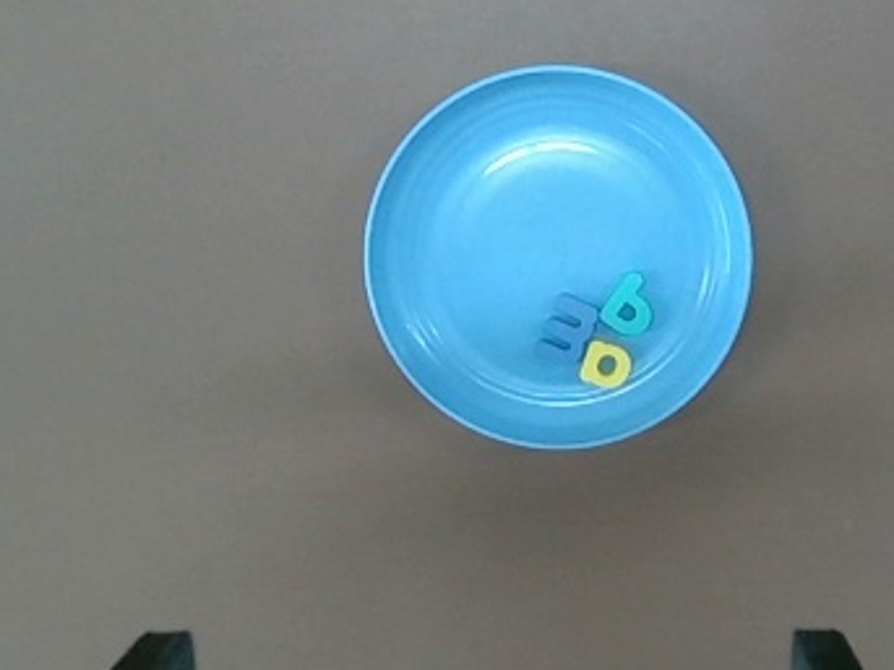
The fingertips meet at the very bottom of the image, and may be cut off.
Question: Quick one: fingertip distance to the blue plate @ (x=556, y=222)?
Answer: 37.7 cm

